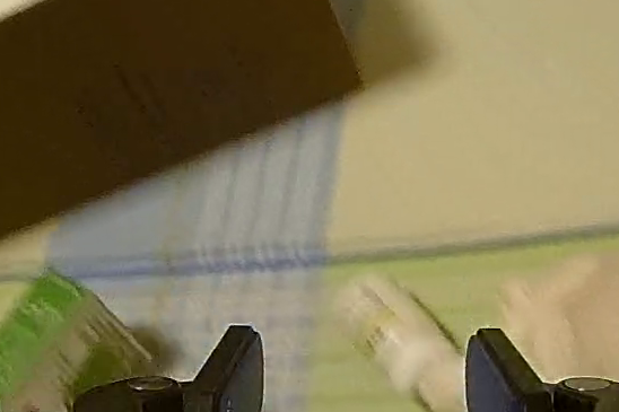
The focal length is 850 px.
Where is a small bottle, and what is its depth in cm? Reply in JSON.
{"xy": [380, 314], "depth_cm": 29.7}
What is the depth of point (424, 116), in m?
0.380
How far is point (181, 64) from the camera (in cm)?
35.7
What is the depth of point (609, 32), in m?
0.379
